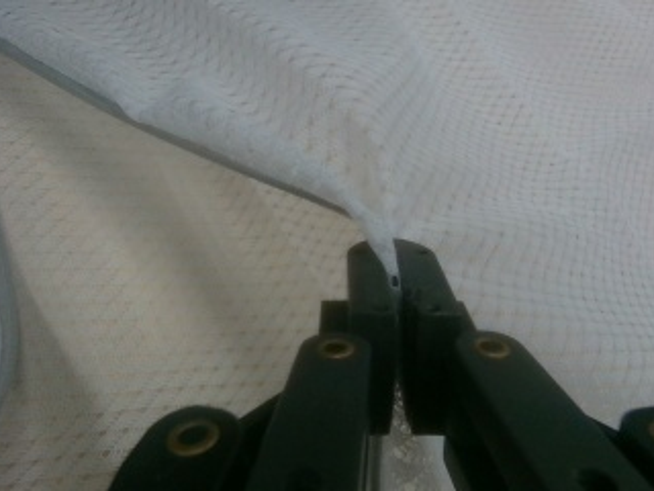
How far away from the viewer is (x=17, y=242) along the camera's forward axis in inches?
5.71

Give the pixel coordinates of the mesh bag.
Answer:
[483,131]

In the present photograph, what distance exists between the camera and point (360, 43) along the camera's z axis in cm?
19.8

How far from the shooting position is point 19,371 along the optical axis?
0.146 m

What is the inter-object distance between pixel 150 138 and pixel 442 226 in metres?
0.122

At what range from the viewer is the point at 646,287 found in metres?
0.210

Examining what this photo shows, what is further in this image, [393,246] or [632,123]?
[632,123]

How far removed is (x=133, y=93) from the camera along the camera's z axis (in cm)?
15.5

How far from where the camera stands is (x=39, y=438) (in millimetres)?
145

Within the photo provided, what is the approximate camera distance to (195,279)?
6.65 inches

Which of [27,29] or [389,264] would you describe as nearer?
[389,264]

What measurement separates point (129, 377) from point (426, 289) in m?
0.118

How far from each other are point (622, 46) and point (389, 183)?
199mm

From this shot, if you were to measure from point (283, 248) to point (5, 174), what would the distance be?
99 millimetres

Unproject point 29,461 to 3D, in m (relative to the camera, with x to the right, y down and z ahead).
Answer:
(-0.093, 0.068, 0.142)

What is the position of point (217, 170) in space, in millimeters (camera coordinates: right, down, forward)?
(-42, -29, 173)

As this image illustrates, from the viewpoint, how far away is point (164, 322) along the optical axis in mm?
162

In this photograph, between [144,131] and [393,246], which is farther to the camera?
[144,131]
